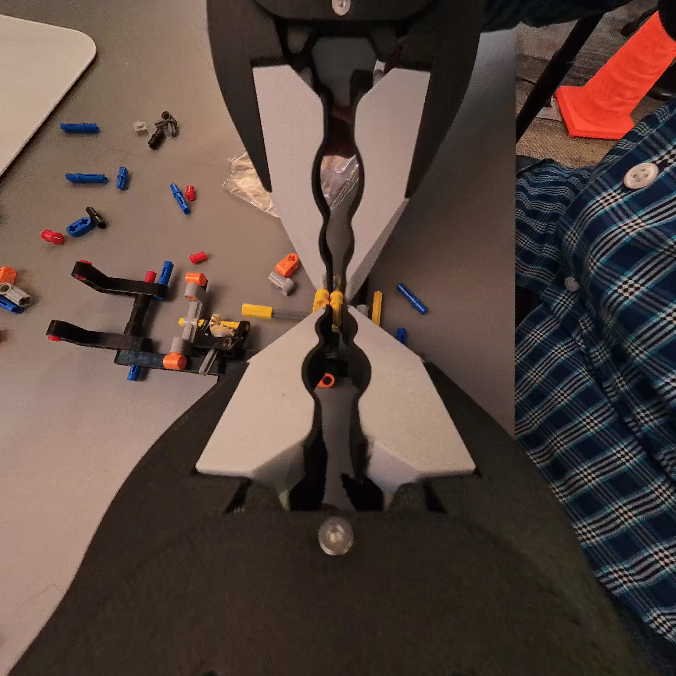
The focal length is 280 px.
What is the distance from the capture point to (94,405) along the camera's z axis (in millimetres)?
152

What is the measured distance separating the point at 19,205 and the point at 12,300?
2.98 inches

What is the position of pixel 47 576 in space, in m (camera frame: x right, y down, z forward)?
(-0.131, 0.107, 0.128)

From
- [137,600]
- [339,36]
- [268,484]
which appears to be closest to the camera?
[137,600]

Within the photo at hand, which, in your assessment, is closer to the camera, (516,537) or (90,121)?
(516,537)

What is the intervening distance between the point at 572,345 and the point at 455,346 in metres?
0.086

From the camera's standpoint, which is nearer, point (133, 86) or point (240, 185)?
point (240, 185)

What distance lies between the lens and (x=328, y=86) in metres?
0.122

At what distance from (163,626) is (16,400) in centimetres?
18.3

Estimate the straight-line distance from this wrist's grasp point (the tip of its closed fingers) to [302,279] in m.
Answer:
0.044

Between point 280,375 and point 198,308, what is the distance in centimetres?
10.1

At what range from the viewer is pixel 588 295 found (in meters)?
0.167

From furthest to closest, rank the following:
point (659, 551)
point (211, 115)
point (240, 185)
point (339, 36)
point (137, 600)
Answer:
point (211, 115), point (240, 185), point (659, 551), point (339, 36), point (137, 600)

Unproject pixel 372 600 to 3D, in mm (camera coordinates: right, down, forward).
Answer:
(5, 39, 42)

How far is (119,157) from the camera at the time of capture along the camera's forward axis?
20.5 cm

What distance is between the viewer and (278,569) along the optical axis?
0.148 feet

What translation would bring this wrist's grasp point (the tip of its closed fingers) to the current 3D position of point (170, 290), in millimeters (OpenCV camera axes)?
(-103, -14, 23)

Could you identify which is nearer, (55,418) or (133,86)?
(55,418)

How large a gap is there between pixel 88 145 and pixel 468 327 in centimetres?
29.7

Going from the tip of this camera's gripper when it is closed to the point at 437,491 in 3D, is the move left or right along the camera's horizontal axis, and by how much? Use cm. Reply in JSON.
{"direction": "right", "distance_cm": 2.1}

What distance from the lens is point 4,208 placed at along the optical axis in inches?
7.35

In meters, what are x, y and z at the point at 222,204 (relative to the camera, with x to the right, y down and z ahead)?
(-0.081, -0.093, 0.197)

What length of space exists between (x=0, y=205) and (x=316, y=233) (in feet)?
0.731

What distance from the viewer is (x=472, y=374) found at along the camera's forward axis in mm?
168

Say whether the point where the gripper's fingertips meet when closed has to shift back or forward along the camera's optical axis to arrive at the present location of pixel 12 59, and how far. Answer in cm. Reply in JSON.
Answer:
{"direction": "forward", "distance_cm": 7.4}

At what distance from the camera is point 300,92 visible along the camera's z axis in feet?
0.341

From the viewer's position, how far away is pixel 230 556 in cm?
4.7
